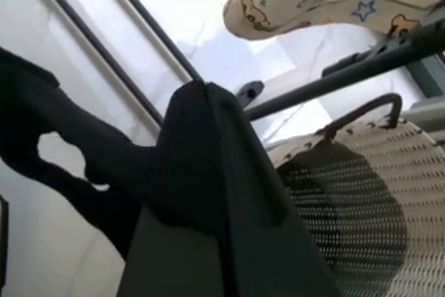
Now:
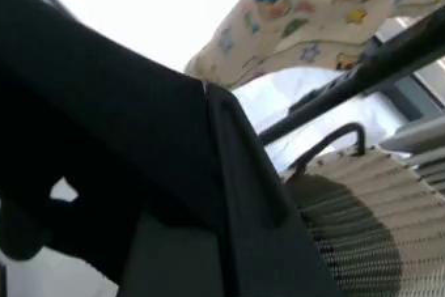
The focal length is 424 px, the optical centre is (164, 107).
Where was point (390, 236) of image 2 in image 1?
[400, 211]
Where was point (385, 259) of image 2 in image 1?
[391, 233]
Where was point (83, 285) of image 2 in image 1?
[84, 229]
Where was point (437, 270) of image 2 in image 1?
out of view
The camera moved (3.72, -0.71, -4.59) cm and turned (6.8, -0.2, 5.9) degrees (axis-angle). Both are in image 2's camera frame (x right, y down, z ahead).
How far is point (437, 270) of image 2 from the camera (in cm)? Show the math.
In image 1: out of view, so can't triangulate
Estimated depth ≈ 73.4 cm
